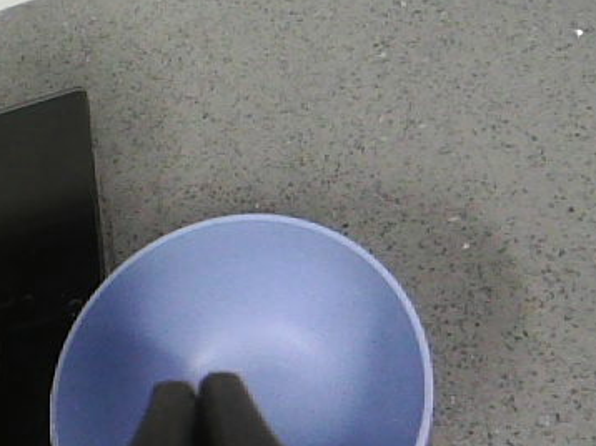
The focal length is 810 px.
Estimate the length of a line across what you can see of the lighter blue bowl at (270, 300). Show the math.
Actual size ≈ 14.9 cm
Edges: (62, 353), (432, 386)
Size in pixels = √((432 − 62)² + (386 − 353)²) = 371 px
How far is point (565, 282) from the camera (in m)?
0.375
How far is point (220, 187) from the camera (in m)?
0.455
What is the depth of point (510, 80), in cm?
44.3
